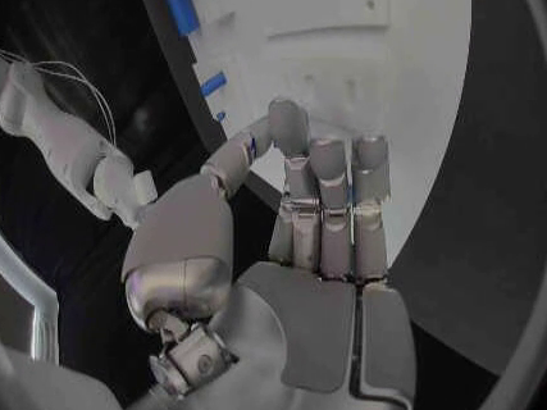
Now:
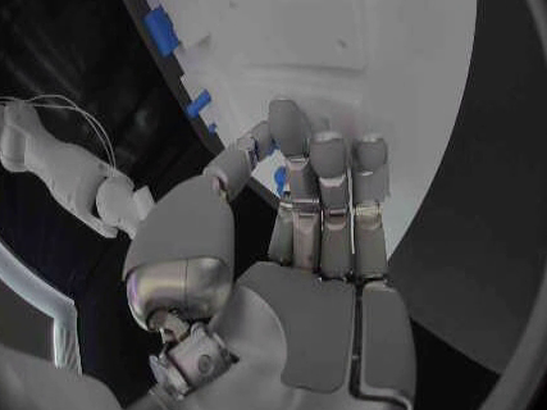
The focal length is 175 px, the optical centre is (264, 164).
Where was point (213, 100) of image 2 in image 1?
[227, 82]
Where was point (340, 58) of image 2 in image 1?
[364, 19]
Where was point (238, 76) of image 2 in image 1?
[259, 52]
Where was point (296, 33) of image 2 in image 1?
[325, 0]
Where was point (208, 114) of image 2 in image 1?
[217, 99]
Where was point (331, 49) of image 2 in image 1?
[356, 12]
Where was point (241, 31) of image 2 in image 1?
[270, 2]
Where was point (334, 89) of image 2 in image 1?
[356, 53]
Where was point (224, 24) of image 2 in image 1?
out of view
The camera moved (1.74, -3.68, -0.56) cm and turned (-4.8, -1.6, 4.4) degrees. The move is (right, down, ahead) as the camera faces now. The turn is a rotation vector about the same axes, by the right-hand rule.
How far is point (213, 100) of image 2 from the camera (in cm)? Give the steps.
Match in image 1: (227, 82)
Lens distortion: too large to triangulate
Depth by eye ≈ 24.3 cm
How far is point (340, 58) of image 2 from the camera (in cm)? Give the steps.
Match in image 1: (364, 19)
Lens distortion: too large to triangulate
Depth by eye ≈ 7.8 cm
